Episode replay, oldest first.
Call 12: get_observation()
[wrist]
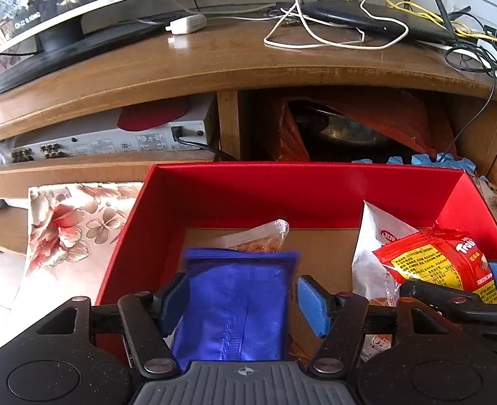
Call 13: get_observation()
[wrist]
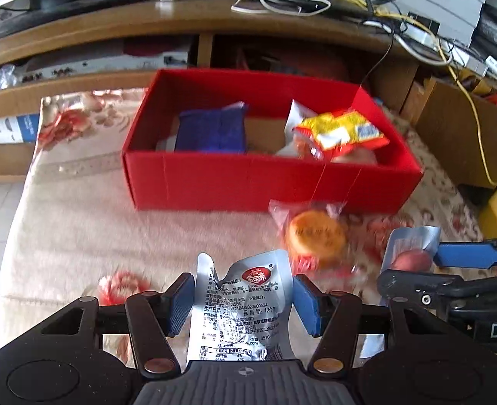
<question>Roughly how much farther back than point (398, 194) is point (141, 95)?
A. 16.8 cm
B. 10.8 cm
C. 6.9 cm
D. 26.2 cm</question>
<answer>B.</answer>
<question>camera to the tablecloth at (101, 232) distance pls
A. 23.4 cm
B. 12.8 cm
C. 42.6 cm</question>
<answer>A.</answer>
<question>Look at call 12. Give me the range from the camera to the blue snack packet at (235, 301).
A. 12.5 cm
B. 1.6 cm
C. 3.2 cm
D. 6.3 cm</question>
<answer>A.</answer>
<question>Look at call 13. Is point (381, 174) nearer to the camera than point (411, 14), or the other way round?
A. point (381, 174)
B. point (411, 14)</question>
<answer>A.</answer>
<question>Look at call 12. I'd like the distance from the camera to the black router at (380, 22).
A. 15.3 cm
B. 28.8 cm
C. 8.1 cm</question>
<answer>B.</answer>
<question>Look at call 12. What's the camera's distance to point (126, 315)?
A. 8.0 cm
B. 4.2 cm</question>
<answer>A.</answer>
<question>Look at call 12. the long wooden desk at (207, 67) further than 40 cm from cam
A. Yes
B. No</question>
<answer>B.</answer>
